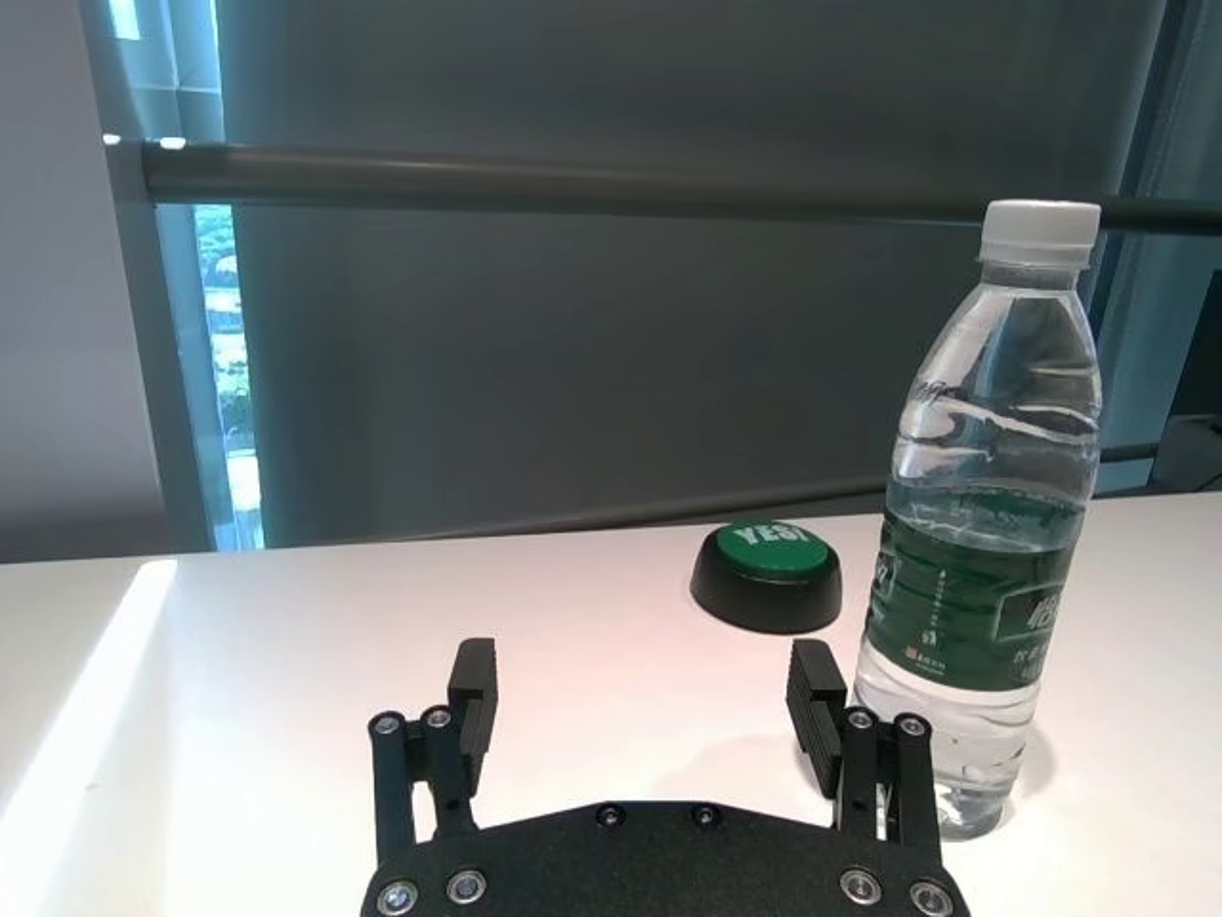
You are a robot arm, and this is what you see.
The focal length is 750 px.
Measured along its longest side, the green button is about 0.061 meters.
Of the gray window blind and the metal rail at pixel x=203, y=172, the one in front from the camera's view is the metal rail.
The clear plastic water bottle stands 0.220 meters high.
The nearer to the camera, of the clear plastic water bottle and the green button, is the clear plastic water bottle.
